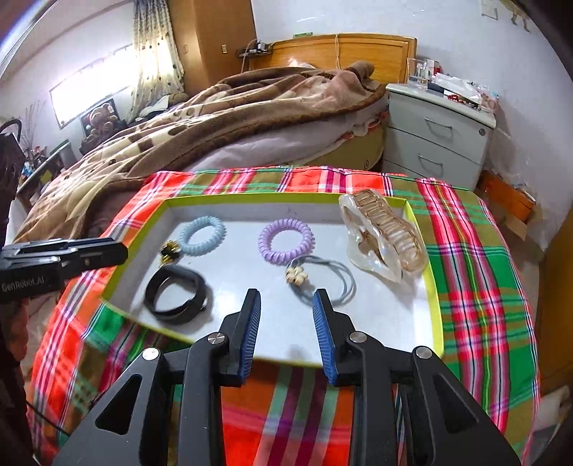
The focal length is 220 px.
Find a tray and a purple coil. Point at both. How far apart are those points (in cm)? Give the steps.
Tray: at (404, 317), depth ~ 14.4 cm
Purple coil: at (279, 257), depth ~ 19.2 cm
Difference across the image ~ 10.7 cm
Depth difference = 19.2 - 14.4 = 4.8 cm
Total distance = sqrt(difference across the image**2 + depth difference**2) = sqrt(10.7**2 + 4.8**2) = 11.7 cm
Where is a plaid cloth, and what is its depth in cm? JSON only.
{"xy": [287, 416], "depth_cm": 11.0}
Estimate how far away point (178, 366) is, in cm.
6.4
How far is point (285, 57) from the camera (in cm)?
120.6
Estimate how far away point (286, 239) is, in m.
0.211
